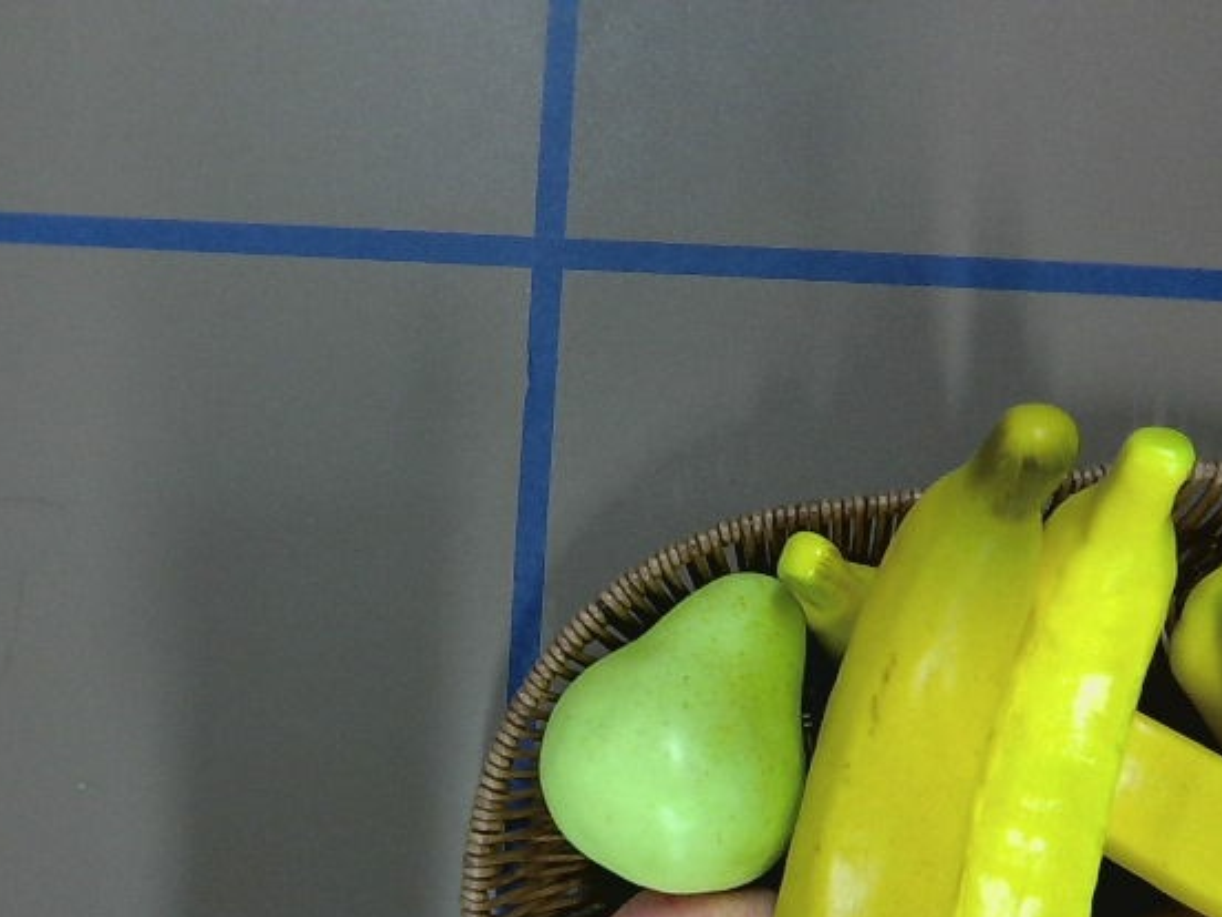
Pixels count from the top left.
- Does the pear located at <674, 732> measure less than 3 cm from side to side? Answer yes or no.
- no
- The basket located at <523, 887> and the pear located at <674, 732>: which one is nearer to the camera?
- The pear is the nearer one.
